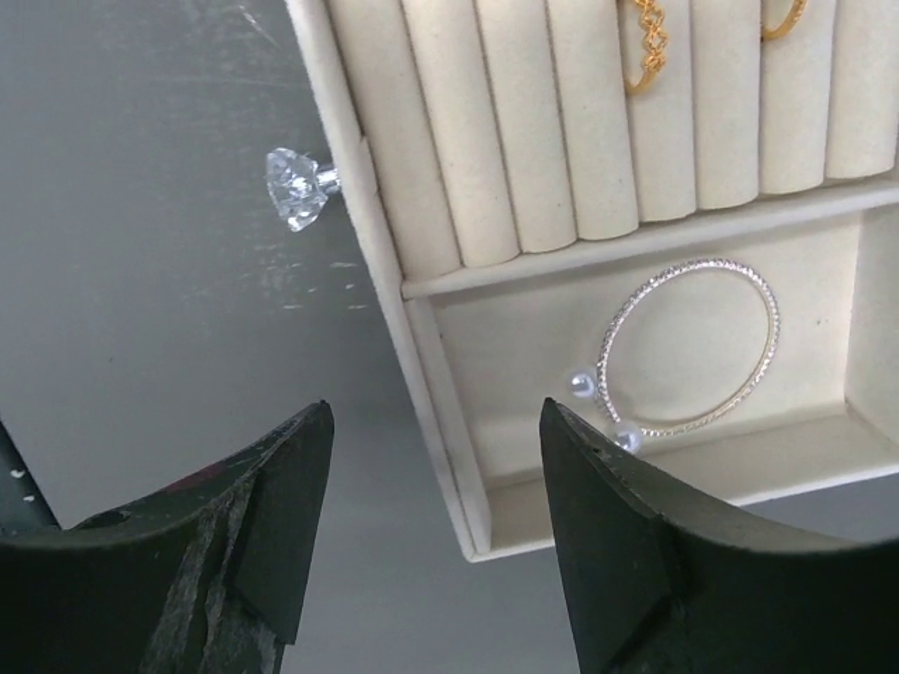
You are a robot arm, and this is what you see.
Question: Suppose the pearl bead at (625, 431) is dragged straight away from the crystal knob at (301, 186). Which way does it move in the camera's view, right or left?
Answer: right

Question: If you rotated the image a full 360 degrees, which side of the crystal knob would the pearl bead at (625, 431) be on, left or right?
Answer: right

